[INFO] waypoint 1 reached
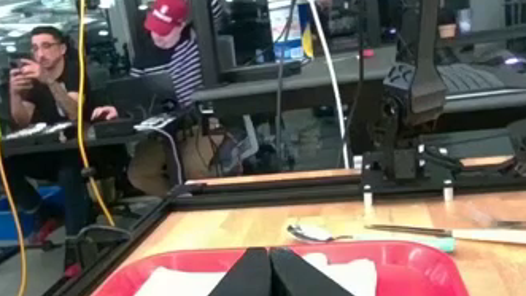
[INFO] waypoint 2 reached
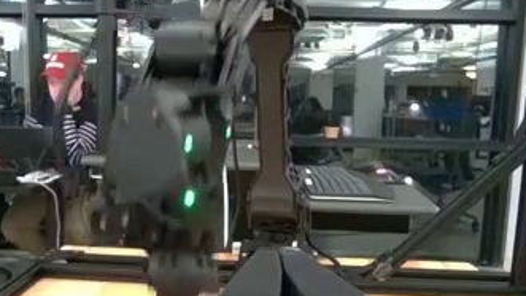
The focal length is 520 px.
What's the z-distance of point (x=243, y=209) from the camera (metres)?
0.76 meters.
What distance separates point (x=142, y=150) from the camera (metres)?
0.36 meters.
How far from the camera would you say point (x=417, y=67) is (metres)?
3.72 meters.
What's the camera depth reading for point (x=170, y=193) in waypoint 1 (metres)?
0.87 meters.
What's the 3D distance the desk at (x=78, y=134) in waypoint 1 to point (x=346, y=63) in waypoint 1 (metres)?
1.53 meters.
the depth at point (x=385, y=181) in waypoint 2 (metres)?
1.42 meters.
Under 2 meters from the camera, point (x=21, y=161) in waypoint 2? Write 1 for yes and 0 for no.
0
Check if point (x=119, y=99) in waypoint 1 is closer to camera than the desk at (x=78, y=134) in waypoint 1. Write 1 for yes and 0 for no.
0
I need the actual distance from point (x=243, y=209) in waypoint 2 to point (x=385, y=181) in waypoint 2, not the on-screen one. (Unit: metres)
0.75 meters.
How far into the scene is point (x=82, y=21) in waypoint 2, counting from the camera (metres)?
3.40 meters.
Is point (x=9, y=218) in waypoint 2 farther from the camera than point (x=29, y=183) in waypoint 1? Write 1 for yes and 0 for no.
0
